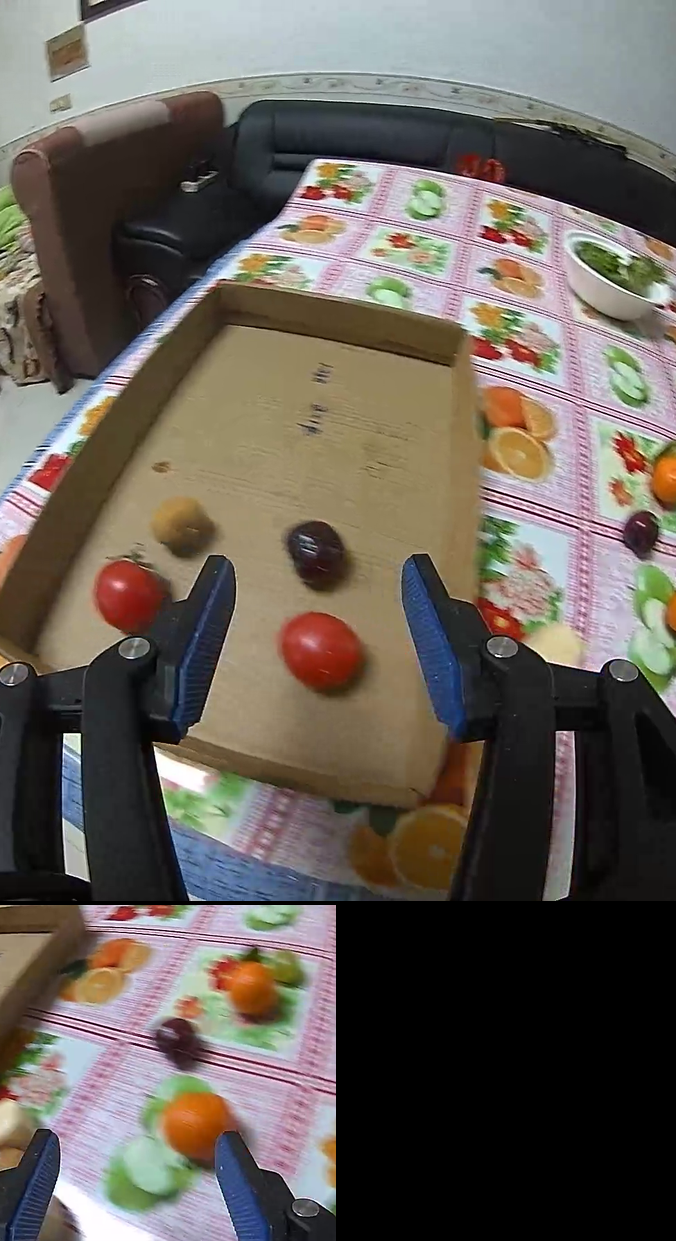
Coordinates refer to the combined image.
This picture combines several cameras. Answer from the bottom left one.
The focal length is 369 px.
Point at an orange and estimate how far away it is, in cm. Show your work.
Location: (192, 1124)
Opposite edges: (178, 1152), (215, 1094)
Apparent size = √((215 - 178)² + (1152 - 1094)²) = 69 px
True size ≈ 3.3 cm
Distance = focal length · true size / apparent size = 369 · 3.3 / 69 = 17.6 cm
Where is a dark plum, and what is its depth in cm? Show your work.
Location: (176, 1038)
Opposite edges: (161, 1023), (199, 1060)
Apparent size = √((199 - 161)² + (1060 - 1023)²) = 53 px
True size ≈ 3.4 cm
Distance = focal length · true size / apparent size = 369 · 3.4 / 53 = 23.7 cm
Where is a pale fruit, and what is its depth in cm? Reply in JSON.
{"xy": [2, 1121], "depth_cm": 19.8}
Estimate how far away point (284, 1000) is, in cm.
23.6
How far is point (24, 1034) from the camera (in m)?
0.284
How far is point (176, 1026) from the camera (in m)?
0.219
